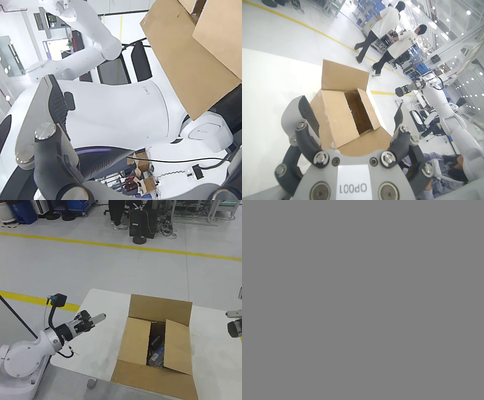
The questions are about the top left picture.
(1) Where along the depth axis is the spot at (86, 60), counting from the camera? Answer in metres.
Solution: Roughly 0.799 metres.
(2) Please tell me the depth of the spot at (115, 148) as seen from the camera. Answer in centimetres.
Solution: About 57.6 centimetres from the camera.
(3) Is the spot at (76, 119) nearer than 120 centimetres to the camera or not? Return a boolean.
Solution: true
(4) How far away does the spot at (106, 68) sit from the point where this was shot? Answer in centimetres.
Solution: 217.2 centimetres, roughly.
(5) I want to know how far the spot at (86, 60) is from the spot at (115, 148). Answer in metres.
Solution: About 0.371 metres.
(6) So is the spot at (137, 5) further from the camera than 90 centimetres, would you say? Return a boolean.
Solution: true
